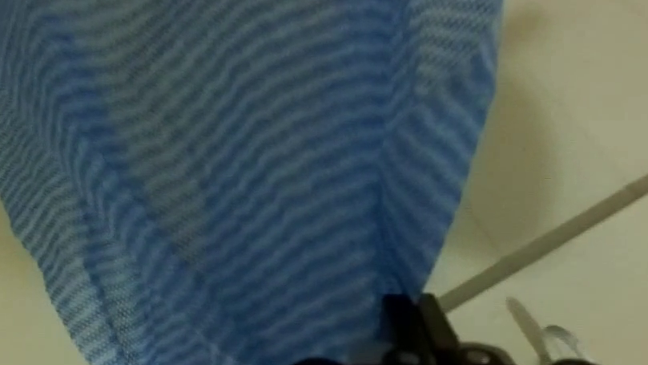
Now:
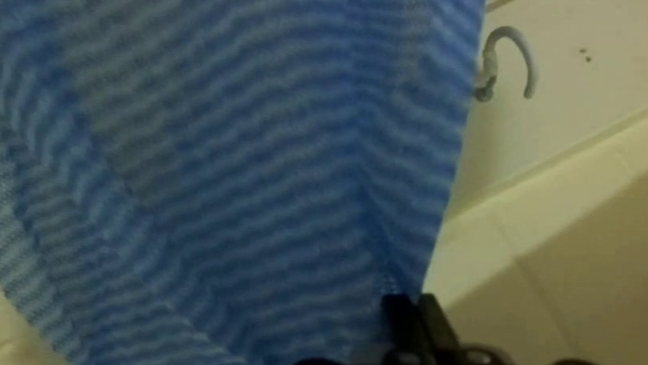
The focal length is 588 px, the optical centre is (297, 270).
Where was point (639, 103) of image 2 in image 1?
out of view
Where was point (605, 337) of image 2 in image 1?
out of view
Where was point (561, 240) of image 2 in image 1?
out of view
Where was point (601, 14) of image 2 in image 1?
out of view
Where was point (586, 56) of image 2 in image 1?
out of view
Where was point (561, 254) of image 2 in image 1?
out of view
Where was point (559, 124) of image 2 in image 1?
out of view
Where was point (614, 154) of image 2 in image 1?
out of view
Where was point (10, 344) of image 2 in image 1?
out of view
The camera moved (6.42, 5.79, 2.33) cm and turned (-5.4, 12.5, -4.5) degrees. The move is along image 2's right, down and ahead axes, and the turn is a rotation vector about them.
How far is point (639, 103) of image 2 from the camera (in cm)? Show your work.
Same point in image 1: out of view, so can't triangulate
Estimated depth ≈ 31.3 cm
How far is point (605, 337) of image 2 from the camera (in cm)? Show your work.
Same point in image 1: out of view, so can't triangulate
Estimated depth ≈ 30.3 cm
